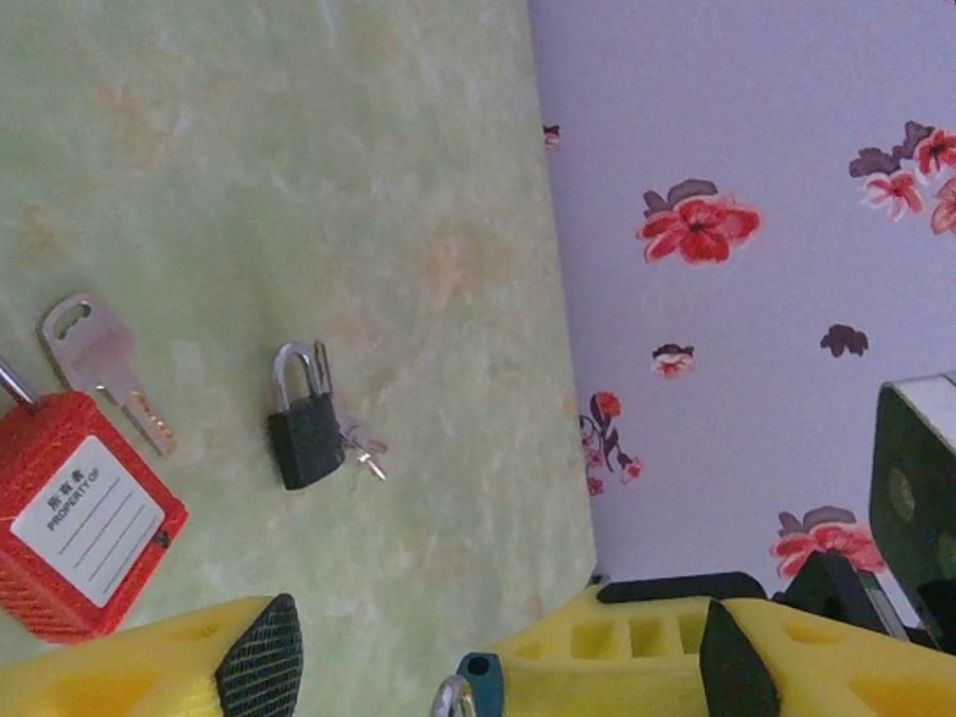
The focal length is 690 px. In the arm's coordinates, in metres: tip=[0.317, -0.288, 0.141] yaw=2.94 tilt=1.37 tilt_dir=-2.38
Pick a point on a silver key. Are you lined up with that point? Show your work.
Silver key: pixel (97, 359)
Where the gripper would land if it went straight down: left of the picture
Error right in the picture ≈ 0.024 m
Error up in the picture ≈ 0.064 m
Picture right, in the arm's axes = (cos(yaw), sin(yaw)) = (cos(2.94), sin(2.94)) = (-0.980, 0.200)
Picture up, in the arm's axes = (-sin(yaw), cos(yaw)) = (-0.200, -0.980)
Move = error right × picture right + error up × picture up = 0.024 × (-0.980, 0.200) + 0.064 × (-0.200, -0.980) = (-0.036, -0.058) m
Target = tip + move = (0.317, -0.288) + (-0.036, -0.058) = (0.281, -0.346) m
Length of the move = √((-0.036)² + (-0.058)²) = 0.068 m
Lined up (within 0.02 m)? 0.068 ≥ 0.02, so no
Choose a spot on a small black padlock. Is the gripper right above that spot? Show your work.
Small black padlock: pixel (304, 443)
Where the gripper would land if it went straight down: left of the picture
Error right in the picture ≈ 0.103 m
Error up in the picture ≈ 0.065 m
Picture right, in the arm's axes = (cos(yaw), sin(yaw)) = (cos(2.94), sin(2.94)) = (-0.980, 0.200)
Picture up, in the arm's axes = (-sin(yaw), cos(yaw)) = (-0.200, -0.980)
Move = error right × picture right + error up × picture up = 0.103 × (-0.980, 0.200) + 0.065 × (-0.200, -0.980) = (-0.114, -0.043) m
Target = tip + move = (0.317, -0.288) + (-0.114, -0.043) = (0.203, -0.331) m
Length of the move = √((-0.114)² + (-0.043)²) = 0.122 m
Lined up (within 0.02 m)? 0.122 ≥ 0.02, so no
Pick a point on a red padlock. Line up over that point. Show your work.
Red padlock: pixel (55, 517)
Where the gripper would land if it went straight down: left of the picture
Error right in the picture ≈ 0.011 m
Error up in the picture ≈ 0.018 m
Picture right, in the arm's axes = (cos(yaw), sin(yaw)) = (cos(2.94), sin(2.94)) = (-0.980, 0.200)
Picture up, in the arm's axes = (-sin(yaw), cos(yaw)) = (-0.200, -0.980)
Move = error right × picture right + error up × picture up = 0.011 × (-0.980, 0.200) + 0.018 × (-0.200, -0.980) = (-0.014, -0.015) m
Target = tip + move = (0.317, -0.288) + (-0.014, -0.015) = (0.303, -0.303) m
Length of the move = √((-0.014)² + (-0.015)²) = 0.021 m
Lined up before moving (within 0.02 m)? 0.021 ≥ 0.02, so no
